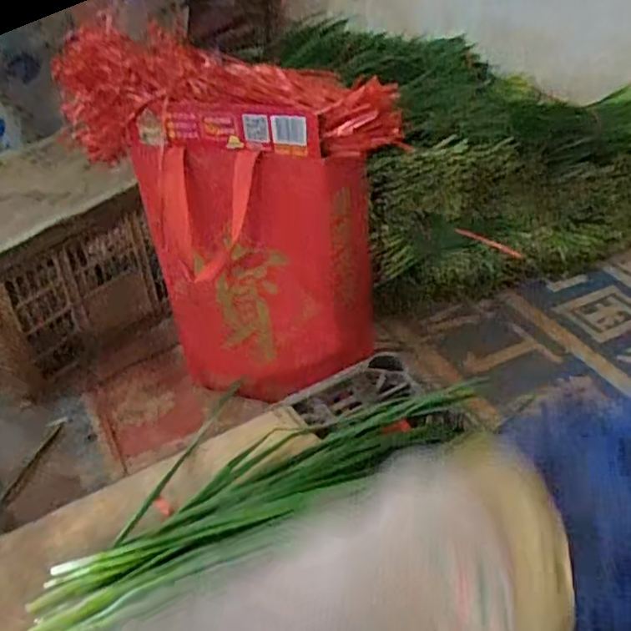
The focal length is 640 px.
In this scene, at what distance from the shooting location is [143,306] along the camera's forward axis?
3.639 feet

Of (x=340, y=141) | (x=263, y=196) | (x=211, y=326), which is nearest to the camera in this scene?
(x=340, y=141)

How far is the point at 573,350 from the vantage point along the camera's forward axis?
1.023 m

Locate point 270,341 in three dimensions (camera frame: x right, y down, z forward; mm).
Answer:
(-67, 39, 949)

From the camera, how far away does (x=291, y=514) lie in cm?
46.2

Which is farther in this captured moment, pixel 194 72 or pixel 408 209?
pixel 408 209

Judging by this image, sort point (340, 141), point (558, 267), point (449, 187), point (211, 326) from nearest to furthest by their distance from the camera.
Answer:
point (340, 141), point (211, 326), point (449, 187), point (558, 267)

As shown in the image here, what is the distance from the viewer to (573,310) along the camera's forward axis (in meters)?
1.115

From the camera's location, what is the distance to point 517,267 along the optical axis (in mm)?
1139

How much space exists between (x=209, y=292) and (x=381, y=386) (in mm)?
361

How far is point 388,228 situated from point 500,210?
226mm

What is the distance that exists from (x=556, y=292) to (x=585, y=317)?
0.079 meters

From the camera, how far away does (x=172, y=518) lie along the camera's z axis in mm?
473

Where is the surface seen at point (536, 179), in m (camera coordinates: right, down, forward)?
(0.391, -0.242, 1.127)

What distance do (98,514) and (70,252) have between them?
0.571 m

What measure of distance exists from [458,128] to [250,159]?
0.440 m

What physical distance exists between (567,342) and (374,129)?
1.808ft

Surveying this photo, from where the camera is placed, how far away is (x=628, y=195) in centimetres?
117.2

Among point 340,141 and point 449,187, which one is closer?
point 340,141

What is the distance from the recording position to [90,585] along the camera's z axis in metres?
0.438

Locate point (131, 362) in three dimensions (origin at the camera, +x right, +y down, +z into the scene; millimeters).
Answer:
(-316, 81, 1091)

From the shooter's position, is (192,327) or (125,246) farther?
(125,246)

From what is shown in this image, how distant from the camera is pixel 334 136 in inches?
27.23
